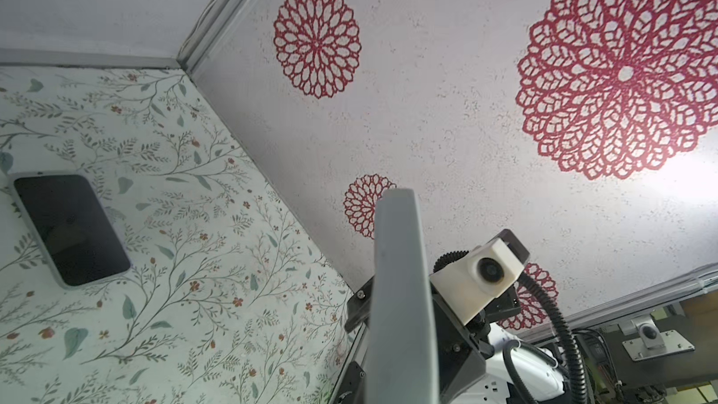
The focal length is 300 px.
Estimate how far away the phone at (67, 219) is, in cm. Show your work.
True size ≈ 15.5 cm
Opposite edges: (42, 172), (99, 280)
Apparent size = √((99 − 42)² + (280 − 172)²) = 122 px
Distance = focal length × true size ÷ apparent size = 300 × 15.5 ÷ 122 = 38.1 cm
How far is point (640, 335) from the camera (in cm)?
70.7
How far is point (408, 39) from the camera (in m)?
0.624
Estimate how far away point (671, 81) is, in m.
0.553
